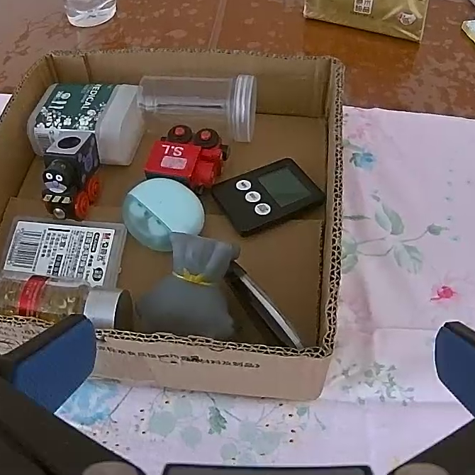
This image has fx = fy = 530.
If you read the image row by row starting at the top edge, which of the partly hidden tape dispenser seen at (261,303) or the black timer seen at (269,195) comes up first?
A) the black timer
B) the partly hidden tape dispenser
A
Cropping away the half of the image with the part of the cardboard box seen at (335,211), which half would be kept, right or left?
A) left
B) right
A
